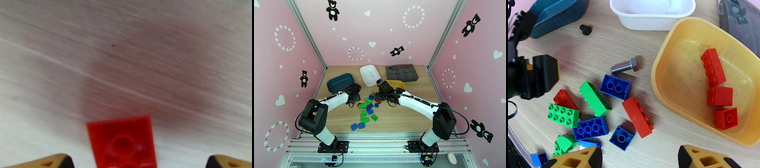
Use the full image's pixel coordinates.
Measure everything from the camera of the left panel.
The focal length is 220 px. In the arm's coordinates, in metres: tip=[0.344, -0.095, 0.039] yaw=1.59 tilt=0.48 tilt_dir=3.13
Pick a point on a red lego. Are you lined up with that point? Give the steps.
Red lego: pixel (123, 157)
Where the gripper would land: (142, 155)
Error right in the image: about -0.009 m
Error up in the image: about 0.000 m
Image right, in the arm's axes = (cos(yaw), sin(yaw)) = (cos(1.59), sin(1.59)) = (-0.019, 1.000)
Image up, in the arm's axes = (-sin(yaw), cos(yaw)) = (-1.000, -0.019)
Move = error right * image right + error up * image up = -0.009 * (-0.019, 1.000) + 0.000 * (-1.000, -0.019) = (0.000, -0.009) m
New position = tip + move = (0.344, -0.095) + (0.000, -0.009) = (0.344, -0.104) m
Distance to move = sqrt(0.000^2 + (-0.009)^2) = 0.009 m
Lined up (within 0.02 m)? 0.009 < 0.02, so yes
